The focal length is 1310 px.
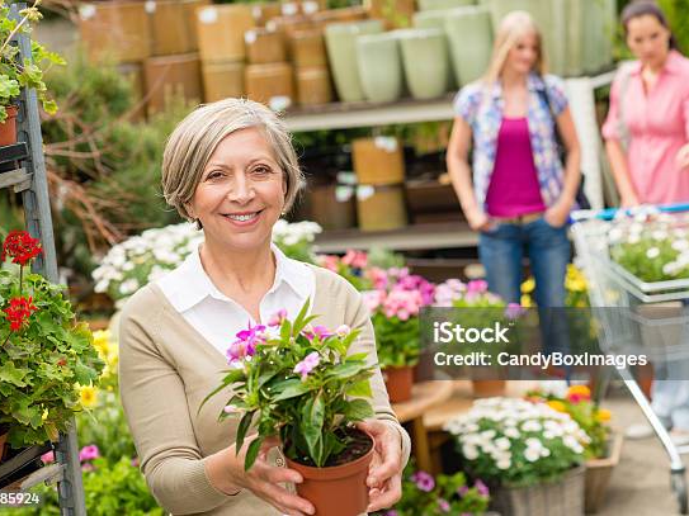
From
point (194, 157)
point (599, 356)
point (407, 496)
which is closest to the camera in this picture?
point (194, 157)

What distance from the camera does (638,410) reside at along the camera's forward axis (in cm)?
523

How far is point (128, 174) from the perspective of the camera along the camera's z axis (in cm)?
525

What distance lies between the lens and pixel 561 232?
16.2ft

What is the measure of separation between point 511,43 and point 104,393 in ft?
6.54

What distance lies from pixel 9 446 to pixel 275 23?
4.49 metres

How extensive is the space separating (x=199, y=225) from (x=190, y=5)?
14.0 feet

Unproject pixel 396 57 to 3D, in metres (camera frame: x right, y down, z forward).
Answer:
(0.24, -0.93, 6.05)

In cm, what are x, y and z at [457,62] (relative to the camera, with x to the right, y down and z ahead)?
(52, -90, 600)

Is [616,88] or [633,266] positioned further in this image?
[616,88]

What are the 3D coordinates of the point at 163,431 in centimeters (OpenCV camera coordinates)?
(-29, 27, 207)

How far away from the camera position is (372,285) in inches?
165

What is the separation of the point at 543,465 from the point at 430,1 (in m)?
3.04

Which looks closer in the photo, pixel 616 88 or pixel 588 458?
pixel 588 458

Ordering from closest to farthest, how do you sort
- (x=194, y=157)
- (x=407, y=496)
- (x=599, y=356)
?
(x=194, y=157)
(x=407, y=496)
(x=599, y=356)

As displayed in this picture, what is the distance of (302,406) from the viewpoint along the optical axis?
177cm

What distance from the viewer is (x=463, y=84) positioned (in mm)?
6045

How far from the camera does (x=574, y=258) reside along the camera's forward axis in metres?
6.21

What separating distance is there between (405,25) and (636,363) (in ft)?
8.84

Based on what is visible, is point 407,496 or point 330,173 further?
point 330,173

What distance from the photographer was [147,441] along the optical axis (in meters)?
2.07

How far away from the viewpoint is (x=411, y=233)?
630 centimetres

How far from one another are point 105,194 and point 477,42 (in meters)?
1.85
